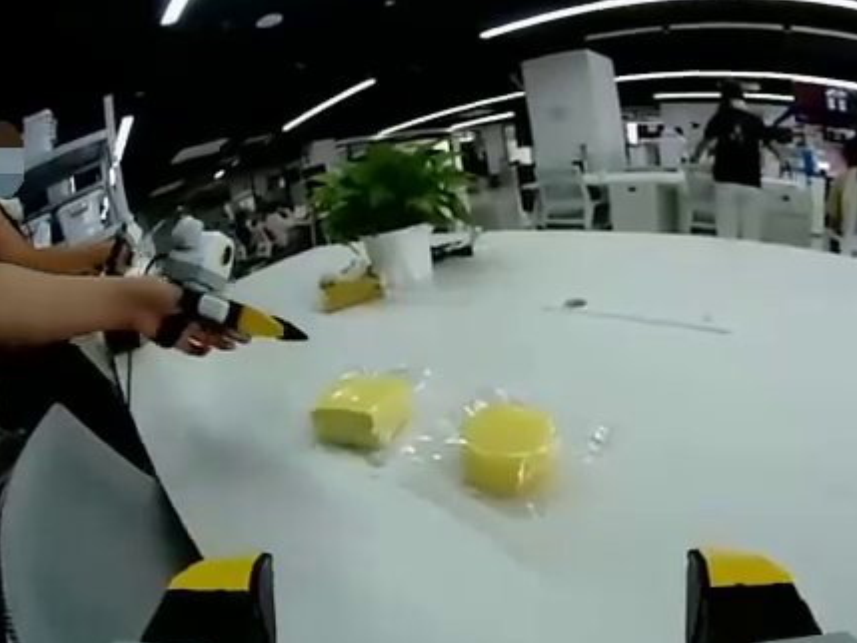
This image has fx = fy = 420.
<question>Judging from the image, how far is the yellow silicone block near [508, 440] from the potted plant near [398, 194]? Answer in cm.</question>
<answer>about 67.1 centimetres</answer>
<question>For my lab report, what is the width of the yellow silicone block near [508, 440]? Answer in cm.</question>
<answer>about 7.3 centimetres</answer>
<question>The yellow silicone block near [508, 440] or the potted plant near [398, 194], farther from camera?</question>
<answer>the potted plant</answer>
